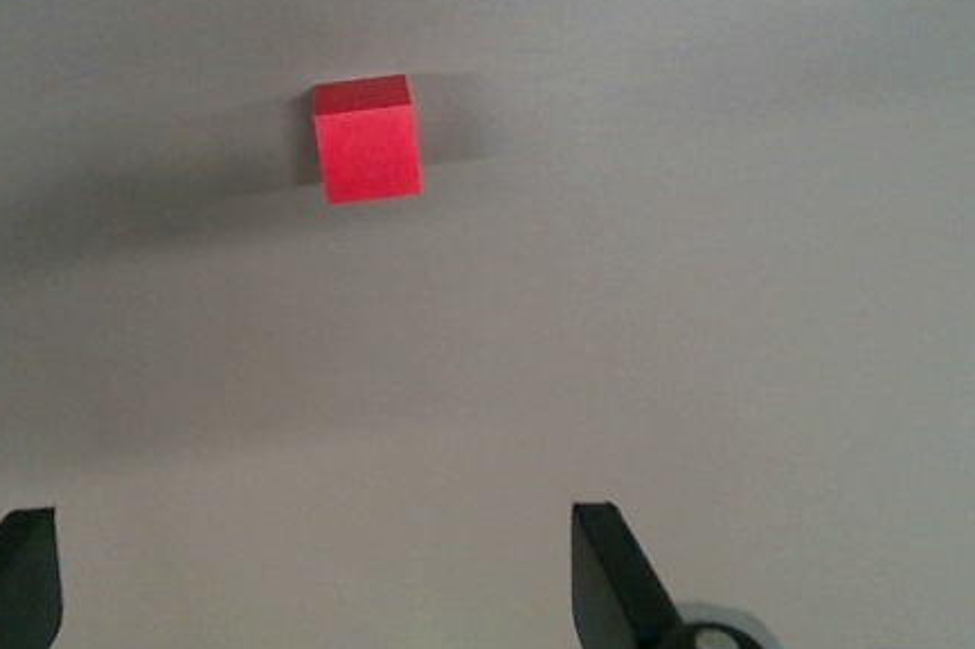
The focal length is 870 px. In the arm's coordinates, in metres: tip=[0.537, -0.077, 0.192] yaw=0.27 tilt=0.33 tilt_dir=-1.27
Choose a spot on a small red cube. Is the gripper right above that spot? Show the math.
Small red cube: at (365, 134)
Spot straight below the gripper: (332, 174)
Offset right in the image: about 0.012 m
Offset up in the image: about 0.014 m
Image right, in the arm's axes = (cos(yaw), sin(yaw)) = (cos(0.27), sin(0.27)) = (0.964, 0.267)
Image up, in the arm's axes = (-sin(yaw), cos(yaw)) = (-0.267, 0.964)
Move = offset right * image right + offset up * image up = 0.012 * (0.964, 0.267) + 0.014 * (-0.267, 0.964) = (0.008, 0.017) m
New position = tip + move = (0.537, -0.077) + (0.008, 0.017) = (0.545, -0.060) m
Length of the move = sqrt(0.008^2 + 0.017^2) = 0.019 m
Lined up (within 0.02 m)? 0.019 < 0.02, so yes
